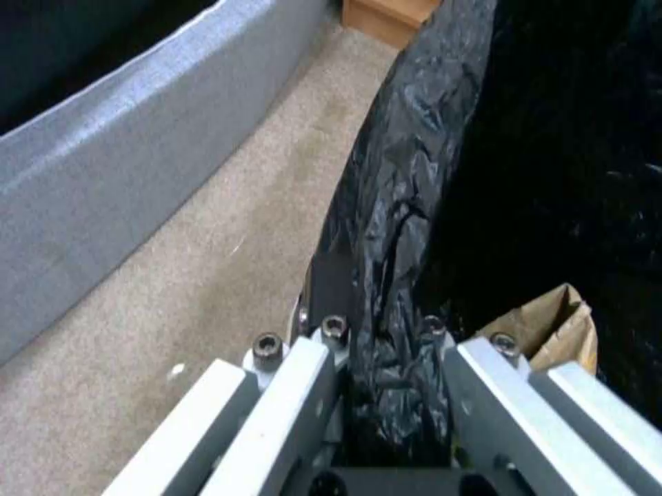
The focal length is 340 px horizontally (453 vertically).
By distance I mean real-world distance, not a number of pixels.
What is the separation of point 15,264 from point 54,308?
7.8cm

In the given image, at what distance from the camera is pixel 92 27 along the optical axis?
0.355 m

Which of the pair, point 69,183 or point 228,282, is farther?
point 228,282

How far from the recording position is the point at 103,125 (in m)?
0.373

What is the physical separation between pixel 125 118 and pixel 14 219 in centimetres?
13.4

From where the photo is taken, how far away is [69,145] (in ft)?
1.166

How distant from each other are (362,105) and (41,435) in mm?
628

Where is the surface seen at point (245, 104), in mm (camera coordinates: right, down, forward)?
(-144, -180, 566)

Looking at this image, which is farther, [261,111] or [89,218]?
[261,111]

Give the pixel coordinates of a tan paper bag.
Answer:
[552,331]

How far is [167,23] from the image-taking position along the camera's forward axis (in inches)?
16.65

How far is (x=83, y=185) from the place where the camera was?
0.384 meters

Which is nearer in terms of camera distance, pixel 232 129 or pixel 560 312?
pixel 560 312

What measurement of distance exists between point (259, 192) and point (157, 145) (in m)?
0.167

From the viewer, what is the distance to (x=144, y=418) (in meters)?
0.402

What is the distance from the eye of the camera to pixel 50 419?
39.2cm

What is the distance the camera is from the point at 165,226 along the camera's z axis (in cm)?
52.1

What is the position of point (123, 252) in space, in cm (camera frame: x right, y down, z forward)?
(-29.7, 0.7, 47.8)
